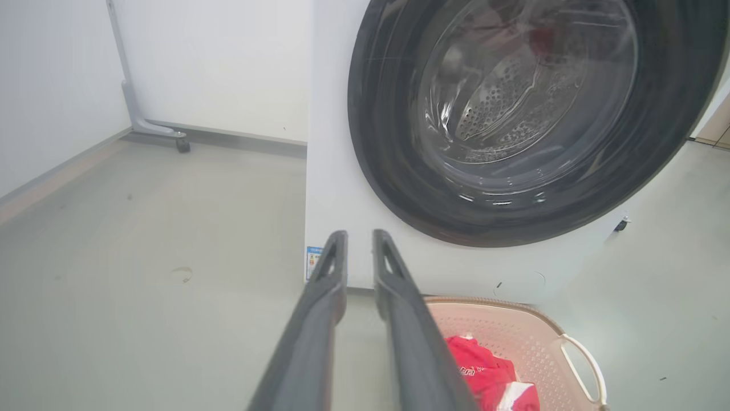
> What is the direct line distance between the point at [402, 27] and the point at [653, 88]? I need it in cm. Roughly is fine.
33
> Less than 30 centimetres from the camera: is that where the point at [165, 234] is?
nope
> How far away does the point at [185, 277] sit from the point where this was shot? I need it in cm. Roughly is fine.
64
> So how far away from us is the point at [268, 55] in this picture? I need it in cm. Roughly is fine.
94
> nearer the camera? the point at [653, 88] or the point at [268, 166]
point at [653, 88]
> I'd like the distance from the camera to the point at [537, 63]. I need it in cm. Roughly is fine.
38
> what depth is the point at [402, 27] at
I need it in cm. Roughly is fine.
33
> how far is the point at [165, 234] from the point at [268, 55] in real life
I need it in cm. Roughly is fine.
67
